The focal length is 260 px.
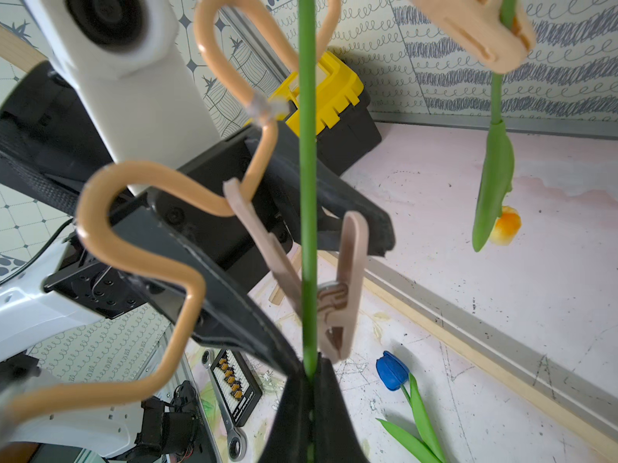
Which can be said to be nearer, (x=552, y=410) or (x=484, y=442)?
(x=552, y=410)

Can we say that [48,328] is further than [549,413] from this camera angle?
No

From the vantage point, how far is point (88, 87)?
0.088 meters

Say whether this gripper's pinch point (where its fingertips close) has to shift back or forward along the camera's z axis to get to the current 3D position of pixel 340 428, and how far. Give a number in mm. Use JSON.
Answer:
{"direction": "back", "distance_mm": 32}

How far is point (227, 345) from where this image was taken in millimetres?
115

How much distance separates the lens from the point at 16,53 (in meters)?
0.233

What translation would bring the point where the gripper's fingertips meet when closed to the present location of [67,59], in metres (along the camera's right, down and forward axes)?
(-0.076, -0.100, -0.016)

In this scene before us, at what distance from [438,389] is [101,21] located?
1.372 feet

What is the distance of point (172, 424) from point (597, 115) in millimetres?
835

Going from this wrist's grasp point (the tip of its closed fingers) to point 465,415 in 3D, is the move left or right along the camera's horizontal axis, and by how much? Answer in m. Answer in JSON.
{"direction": "right", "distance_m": 0.181}

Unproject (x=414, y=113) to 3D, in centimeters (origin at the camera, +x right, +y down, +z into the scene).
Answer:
(22.5, -23.5, 55.0)

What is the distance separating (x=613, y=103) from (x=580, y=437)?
0.364m

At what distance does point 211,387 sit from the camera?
56.7cm

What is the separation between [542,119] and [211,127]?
492 millimetres

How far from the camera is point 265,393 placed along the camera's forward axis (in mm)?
479

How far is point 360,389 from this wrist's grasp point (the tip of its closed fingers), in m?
0.341

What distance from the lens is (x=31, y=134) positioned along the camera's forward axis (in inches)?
5.27

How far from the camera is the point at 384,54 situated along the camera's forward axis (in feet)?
1.538

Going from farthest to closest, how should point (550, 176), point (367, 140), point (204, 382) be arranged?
point (204, 382)
point (367, 140)
point (550, 176)

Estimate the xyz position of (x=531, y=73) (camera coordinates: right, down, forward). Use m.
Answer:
(0.303, -0.201, 0.350)

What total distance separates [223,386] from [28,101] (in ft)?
1.742

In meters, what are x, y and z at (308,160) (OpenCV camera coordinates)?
(0.000, -0.019, 0.074)

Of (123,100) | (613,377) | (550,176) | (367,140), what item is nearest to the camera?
(123,100)

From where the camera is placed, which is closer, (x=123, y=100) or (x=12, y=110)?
(x=123, y=100)

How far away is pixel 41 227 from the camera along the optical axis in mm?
532

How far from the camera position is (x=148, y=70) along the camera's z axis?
0.100 m

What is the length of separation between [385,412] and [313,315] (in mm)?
353
